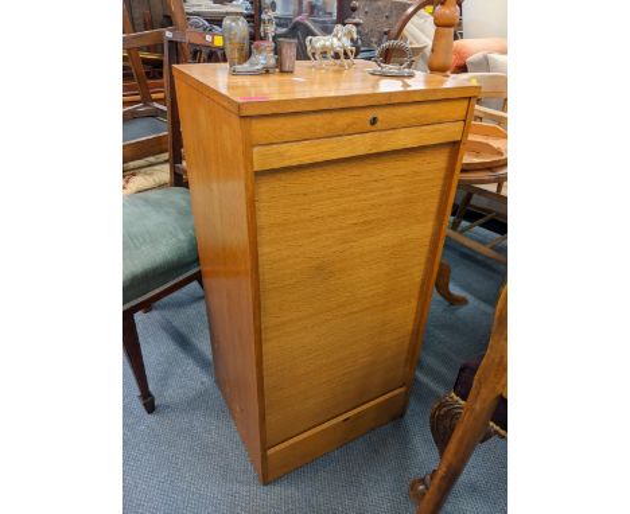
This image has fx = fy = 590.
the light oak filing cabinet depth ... 1.2 m
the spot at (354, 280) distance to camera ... 1.3 m
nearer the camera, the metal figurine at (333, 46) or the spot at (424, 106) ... The spot at (424, 106)
